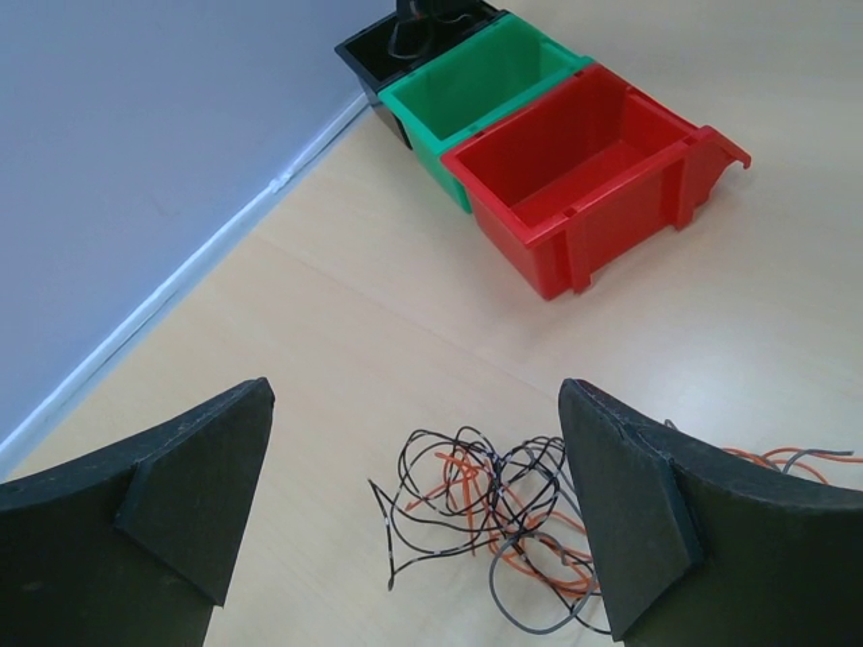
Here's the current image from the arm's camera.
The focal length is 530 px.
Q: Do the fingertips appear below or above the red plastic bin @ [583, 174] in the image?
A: Below
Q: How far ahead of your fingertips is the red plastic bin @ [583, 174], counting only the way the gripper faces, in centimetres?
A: 30.0 cm
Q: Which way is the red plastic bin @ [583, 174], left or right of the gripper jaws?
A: Right
